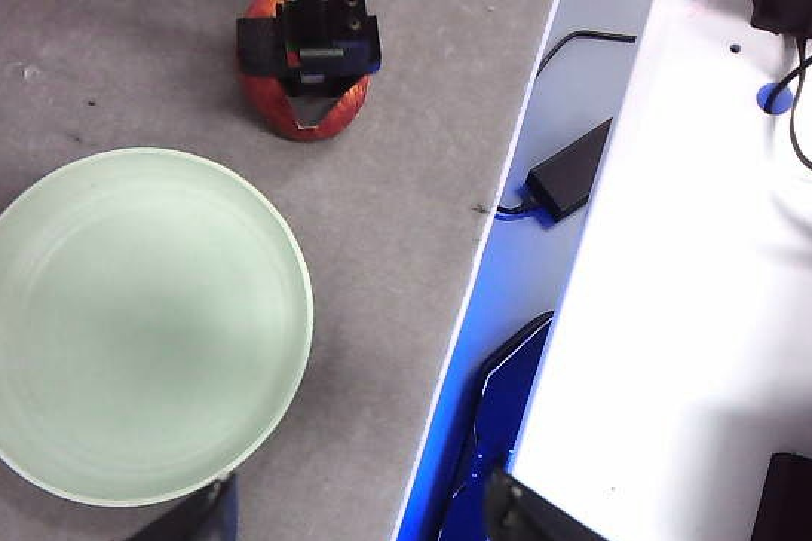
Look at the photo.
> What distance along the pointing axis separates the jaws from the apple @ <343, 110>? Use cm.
27.7 cm
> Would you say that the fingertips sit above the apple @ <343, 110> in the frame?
no
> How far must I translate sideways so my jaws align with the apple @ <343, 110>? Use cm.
left by 1.0 cm
